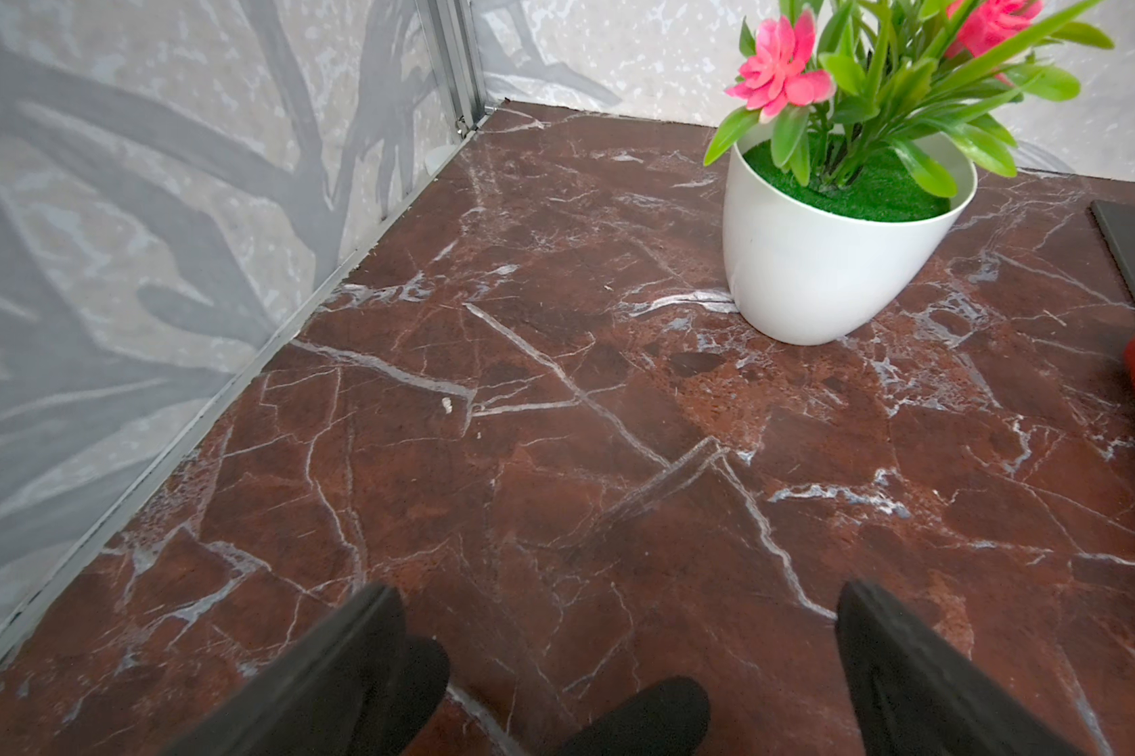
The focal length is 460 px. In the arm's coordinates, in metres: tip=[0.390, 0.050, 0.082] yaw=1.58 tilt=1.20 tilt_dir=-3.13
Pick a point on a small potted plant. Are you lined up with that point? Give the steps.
Small potted plant: at (836, 253)
Going straight down, the gripper lands at: (618, 670)
Error right in the image: about 0.083 m
Error up in the image: about 0.115 m
Image right, in the arm's axes = (cos(yaw), sin(yaw)) = (cos(1.58), sin(1.58)) = (-0.009, 1.000)
Image up, in the arm's axes = (-sin(yaw), cos(yaw)) = (-1.000, -0.009)
Move = error right * image right + error up * image up = 0.083 * (-0.009, 1.000) + 0.115 * (-1.000, -0.009) = (-0.116, 0.082) m
Goal = tip + move = (0.390, 0.050) + (-0.116, 0.082) = (0.274, 0.132) m
Distance to move = sqrt((-0.116)^2 + 0.082^2) = 0.142 m
Lined up (within 0.02 m)? 0.142 >= 0.02, so no
